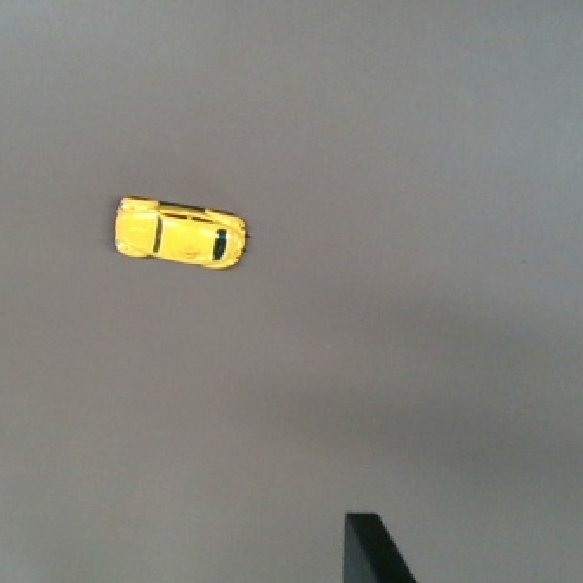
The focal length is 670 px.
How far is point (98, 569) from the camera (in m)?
0.655
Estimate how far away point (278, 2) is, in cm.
51.7
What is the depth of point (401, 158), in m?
0.541
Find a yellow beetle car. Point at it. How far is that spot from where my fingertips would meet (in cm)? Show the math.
Where the fingertips would meet: pixel (152, 526), depth ≈ 16.4 cm
Yellow beetle car: pixel (186, 235), depth ≈ 53.2 cm
Forward = object depth − fingertip depth = 53.2 − 16.4 = 36.8 cm
Right of the fingertips ≈ 0.3 cm
Down from the fingertips ≈ -9.7 cm
Distance = √(forward² + right² + down²) = √(36.8² + 0.3² + (-9.7)²) = 38.1 cm
